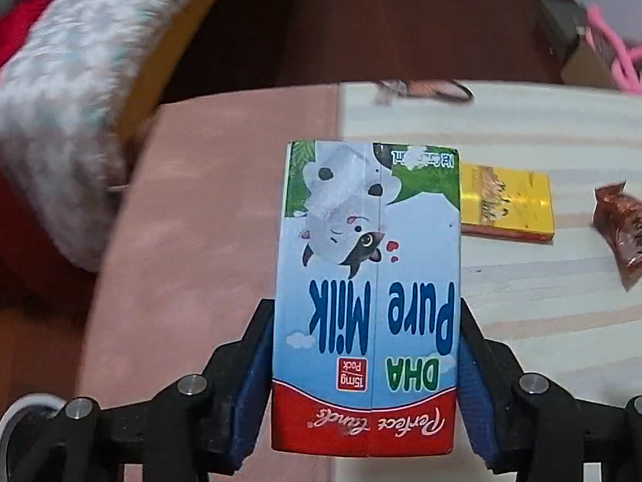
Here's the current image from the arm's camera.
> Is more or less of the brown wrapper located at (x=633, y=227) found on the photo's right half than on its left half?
More.
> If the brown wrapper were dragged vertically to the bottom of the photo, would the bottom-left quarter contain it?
No.
